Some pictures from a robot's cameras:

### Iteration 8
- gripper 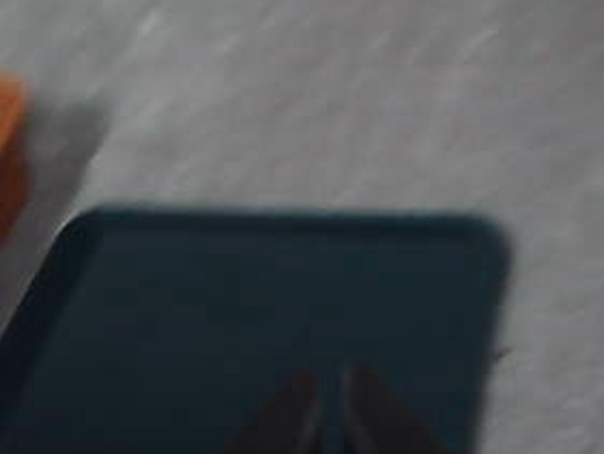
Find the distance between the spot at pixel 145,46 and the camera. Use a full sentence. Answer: The depth of the spot at pixel 145,46 is 693 mm.
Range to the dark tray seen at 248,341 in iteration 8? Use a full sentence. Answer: The range from the camera to the dark tray seen at 248,341 in iteration 8 is 487 mm.
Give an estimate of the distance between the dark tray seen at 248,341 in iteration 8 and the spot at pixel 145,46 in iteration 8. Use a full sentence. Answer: The straight-line distance between the dark tray seen at 248,341 in iteration 8 and the spot at pixel 145,46 in iteration 8 is 291 mm.

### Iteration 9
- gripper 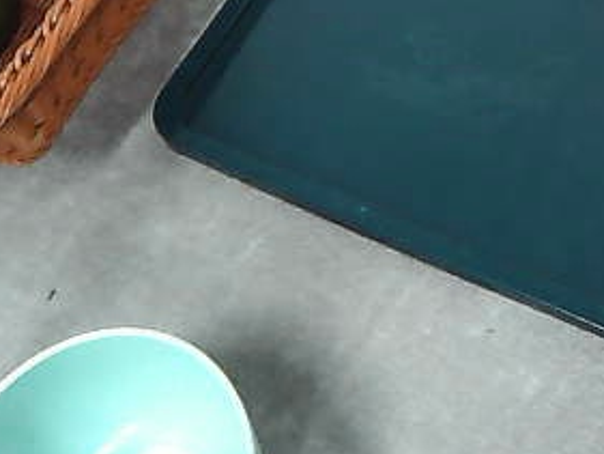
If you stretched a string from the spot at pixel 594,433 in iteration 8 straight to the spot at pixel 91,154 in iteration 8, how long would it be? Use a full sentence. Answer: Measured in 3D, the distance from the spot at pixel 594,433 in iteration 8 to the spot at pixel 91,154 in iteration 8 is 371 mm.
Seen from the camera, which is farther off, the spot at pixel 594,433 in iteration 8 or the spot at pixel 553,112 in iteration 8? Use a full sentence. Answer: Of the spot at pixel 594,433 in iteration 8 and the spot at pixel 553,112 in iteration 8, the one sitting further away is the spot at pixel 553,112 in iteration 8.

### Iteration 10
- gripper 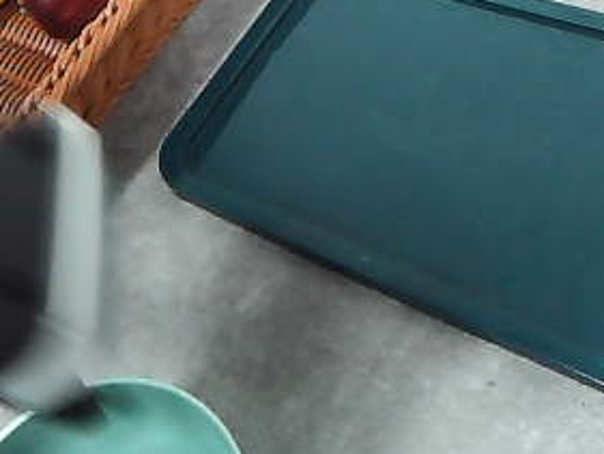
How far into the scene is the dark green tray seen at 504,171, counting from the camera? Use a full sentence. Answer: The range from the camera to the dark green tray seen at 504,171 is 414 mm.
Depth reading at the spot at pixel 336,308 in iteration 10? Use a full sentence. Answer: The distance from the camera to the spot at pixel 336,308 in iteration 10 is 410 mm.
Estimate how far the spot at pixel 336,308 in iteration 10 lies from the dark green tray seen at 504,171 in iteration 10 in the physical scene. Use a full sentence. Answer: distance from the dark green tray seen at 504,171 in iteration 10 to the spot at pixel 336,308 in iteration 10 is roughly 93 mm
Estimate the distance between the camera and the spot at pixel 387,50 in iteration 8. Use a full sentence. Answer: The depth at the spot at pixel 387,50 in iteration 8 is 596 mm.
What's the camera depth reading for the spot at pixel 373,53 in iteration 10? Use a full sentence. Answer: From where the picture was taken, the spot at pixel 373,53 in iteration 10 is about 473 mm away.
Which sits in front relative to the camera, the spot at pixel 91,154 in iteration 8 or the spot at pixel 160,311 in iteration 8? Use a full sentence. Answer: Comparing the spot at pixel 91,154 in iteration 8 with the spot at pixel 160,311 in iteration 8, the nearer to the camera is the spot at pixel 160,311 in iteration 8.
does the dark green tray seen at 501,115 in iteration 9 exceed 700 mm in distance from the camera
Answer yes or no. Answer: no
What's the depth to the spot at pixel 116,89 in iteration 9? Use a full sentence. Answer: Measured from the camera, the spot at pixel 116,89 in iteration 9 is 494 mm away.
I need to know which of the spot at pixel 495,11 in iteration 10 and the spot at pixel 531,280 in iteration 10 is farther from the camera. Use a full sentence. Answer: Between the spot at pixel 495,11 in iteration 10 and the spot at pixel 531,280 in iteration 10, the object deeper in the scene is the spot at pixel 495,11 in iteration 10.
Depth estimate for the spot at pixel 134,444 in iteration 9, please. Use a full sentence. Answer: Relative to the camera, the spot at pixel 134,444 in iteration 9 sits at a depth of 387 mm.
